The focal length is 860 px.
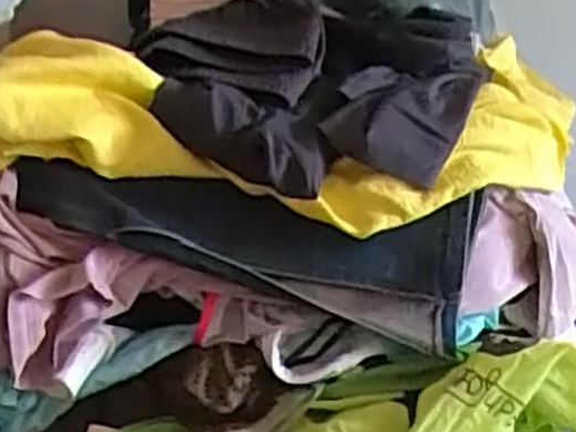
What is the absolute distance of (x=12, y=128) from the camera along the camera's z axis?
68.1 centimetres

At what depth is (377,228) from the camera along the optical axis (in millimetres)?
706

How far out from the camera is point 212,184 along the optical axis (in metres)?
0.733

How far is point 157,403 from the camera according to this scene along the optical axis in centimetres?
73.7

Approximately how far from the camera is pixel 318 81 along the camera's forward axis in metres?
0.760

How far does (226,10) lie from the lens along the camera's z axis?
838mm

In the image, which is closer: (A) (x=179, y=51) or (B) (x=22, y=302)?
(B) (x=22, y=302)

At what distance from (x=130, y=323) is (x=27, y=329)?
9.7cm

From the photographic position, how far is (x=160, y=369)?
2.395 ft

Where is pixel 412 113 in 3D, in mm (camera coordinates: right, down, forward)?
(112, -92, 768)

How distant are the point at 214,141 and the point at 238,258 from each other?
4.08 inches

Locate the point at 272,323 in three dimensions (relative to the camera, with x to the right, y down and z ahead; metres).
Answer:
(-0.013, 0.092, 0.737)

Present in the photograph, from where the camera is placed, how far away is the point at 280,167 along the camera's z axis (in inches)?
29.10

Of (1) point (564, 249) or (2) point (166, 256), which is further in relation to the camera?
(1) point (564, 249)

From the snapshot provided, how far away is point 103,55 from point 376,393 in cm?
36.2

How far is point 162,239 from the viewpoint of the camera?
27.64 inches

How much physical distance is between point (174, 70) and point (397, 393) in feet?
1.109

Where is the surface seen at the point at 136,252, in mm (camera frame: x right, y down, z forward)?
(-124, 30, 706)

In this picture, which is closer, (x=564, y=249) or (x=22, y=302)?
(x=22, y=302)

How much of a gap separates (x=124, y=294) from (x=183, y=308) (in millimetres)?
57

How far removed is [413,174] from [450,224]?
5.4 centimetres
